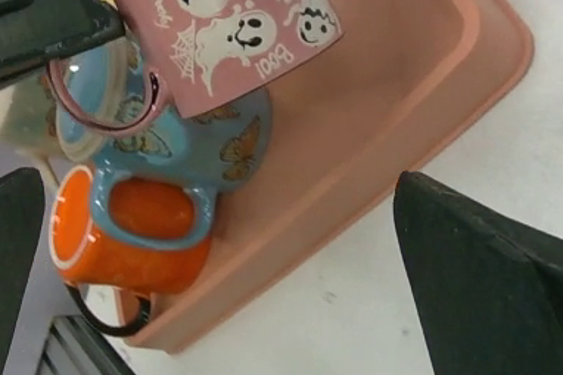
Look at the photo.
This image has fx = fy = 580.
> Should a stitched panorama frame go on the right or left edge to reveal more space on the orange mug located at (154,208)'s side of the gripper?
Left
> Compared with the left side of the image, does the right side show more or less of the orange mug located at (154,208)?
Less
